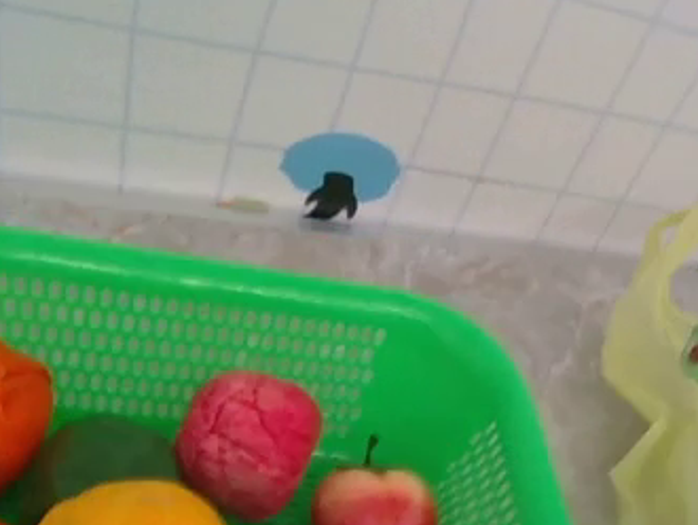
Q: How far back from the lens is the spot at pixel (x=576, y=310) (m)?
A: 0.627 meters
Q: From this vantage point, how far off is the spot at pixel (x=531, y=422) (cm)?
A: 37.9 centimeters
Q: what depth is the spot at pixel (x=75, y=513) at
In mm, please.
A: 280 millimeters
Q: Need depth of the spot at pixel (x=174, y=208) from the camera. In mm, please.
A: 597 millimeters
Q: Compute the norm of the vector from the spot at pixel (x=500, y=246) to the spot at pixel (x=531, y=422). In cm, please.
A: 30.7 centimeters
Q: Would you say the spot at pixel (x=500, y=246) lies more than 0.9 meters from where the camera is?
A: no
